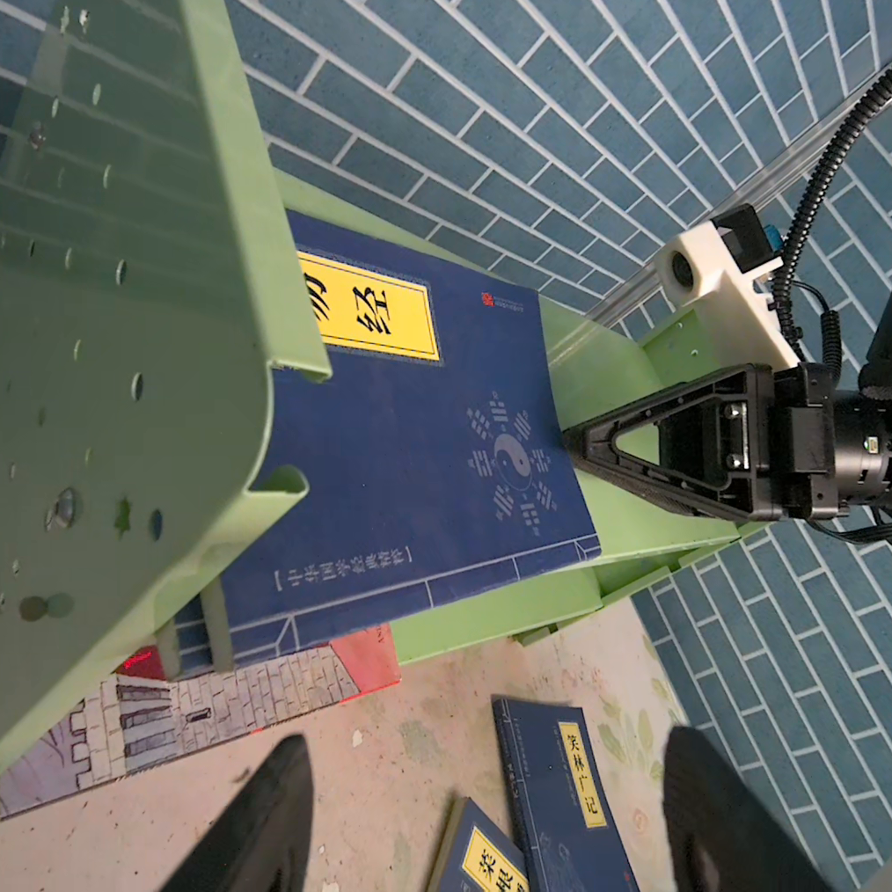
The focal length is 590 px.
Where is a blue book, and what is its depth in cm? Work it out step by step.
Location: (413, 457)
Endpoints: (321, 221), (420, 612)
Span in pixels = √((420 − 321)² + (612 − 221)²) = 403 px
True span ≈ 13.3 cm
Distance = focal length × true span ÷ span in pixels = 590 × 13.3 ÷ 403 = 19.5 cm
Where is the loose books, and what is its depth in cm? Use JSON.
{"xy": [565, 796], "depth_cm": 57.6}
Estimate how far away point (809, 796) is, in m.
0.807
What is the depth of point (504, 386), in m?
0.265
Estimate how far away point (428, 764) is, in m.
0.509
